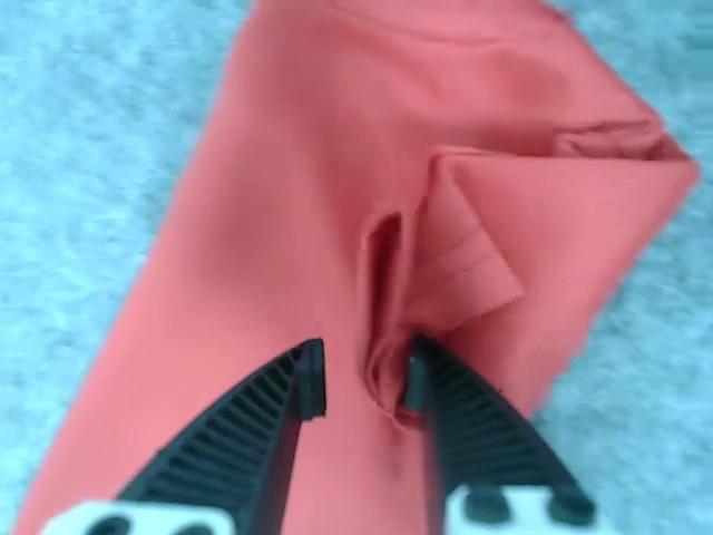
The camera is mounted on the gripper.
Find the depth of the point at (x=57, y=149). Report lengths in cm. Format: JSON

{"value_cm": 17.7}

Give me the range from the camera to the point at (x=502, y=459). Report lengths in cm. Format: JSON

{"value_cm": 8.6}

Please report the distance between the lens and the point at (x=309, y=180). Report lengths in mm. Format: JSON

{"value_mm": 149}

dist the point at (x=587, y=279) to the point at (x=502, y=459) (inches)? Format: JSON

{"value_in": 2.3}

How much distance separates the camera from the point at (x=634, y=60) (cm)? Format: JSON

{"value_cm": 13.9}

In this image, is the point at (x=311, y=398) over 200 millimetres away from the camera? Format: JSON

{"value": false}

